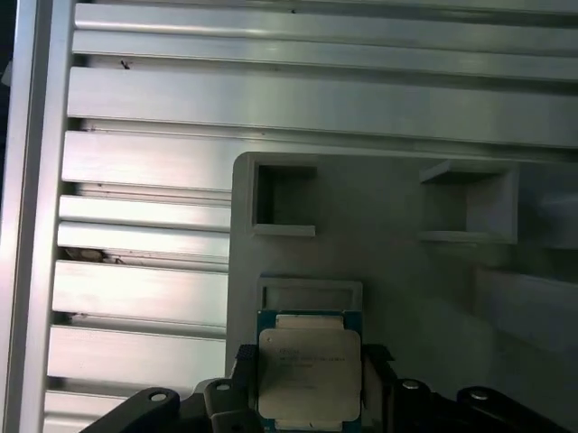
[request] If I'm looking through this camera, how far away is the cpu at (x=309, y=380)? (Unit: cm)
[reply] 15.0 cm
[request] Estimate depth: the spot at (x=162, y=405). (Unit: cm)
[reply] 9.8 cm
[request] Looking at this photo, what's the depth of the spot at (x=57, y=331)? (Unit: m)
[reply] 0.215 m
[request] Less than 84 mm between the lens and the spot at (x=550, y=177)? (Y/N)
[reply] N
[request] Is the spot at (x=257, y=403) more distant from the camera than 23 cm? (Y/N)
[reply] N
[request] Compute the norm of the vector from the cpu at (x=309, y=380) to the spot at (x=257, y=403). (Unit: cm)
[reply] 2.4 cm
